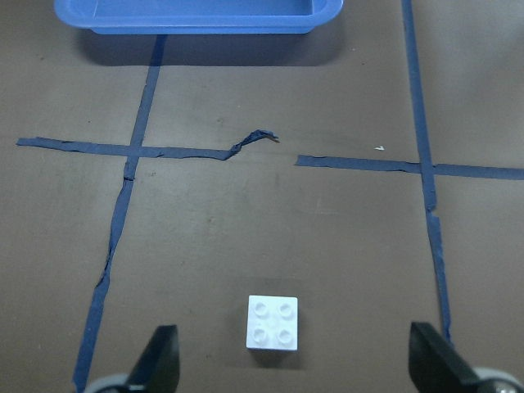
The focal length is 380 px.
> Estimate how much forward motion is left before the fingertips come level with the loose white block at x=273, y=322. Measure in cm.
roughly 7.7 centimetres
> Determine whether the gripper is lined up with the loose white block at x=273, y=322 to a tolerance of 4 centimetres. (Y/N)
Y
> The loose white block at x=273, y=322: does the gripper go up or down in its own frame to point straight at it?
down
